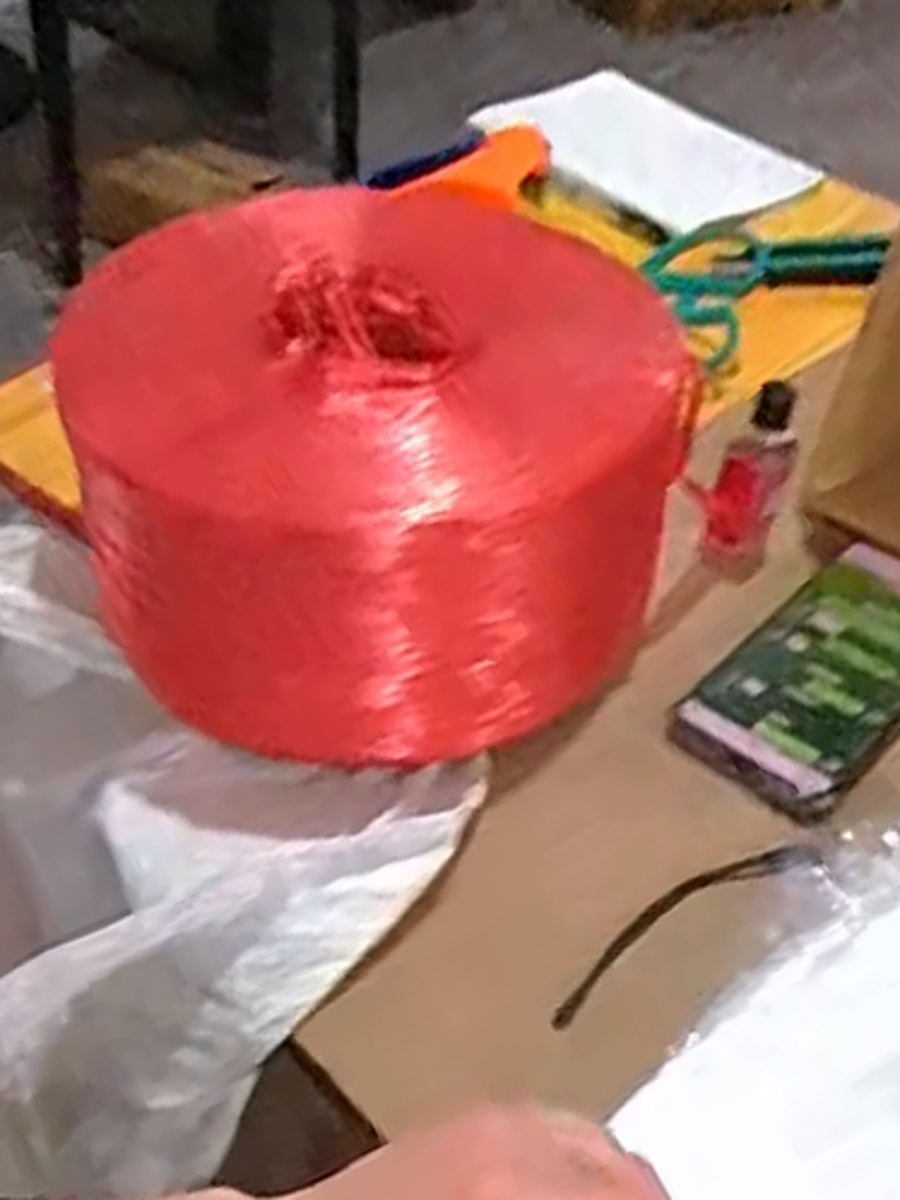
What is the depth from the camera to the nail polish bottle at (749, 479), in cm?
68.6
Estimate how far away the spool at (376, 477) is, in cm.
65.0
